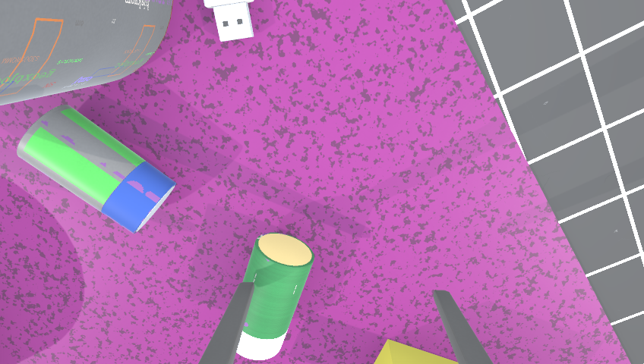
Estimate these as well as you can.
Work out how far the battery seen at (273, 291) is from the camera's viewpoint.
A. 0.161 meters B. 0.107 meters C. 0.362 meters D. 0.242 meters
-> A
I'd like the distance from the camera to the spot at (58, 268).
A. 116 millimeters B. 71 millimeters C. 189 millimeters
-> C
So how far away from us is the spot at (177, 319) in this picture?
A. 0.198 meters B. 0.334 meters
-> A
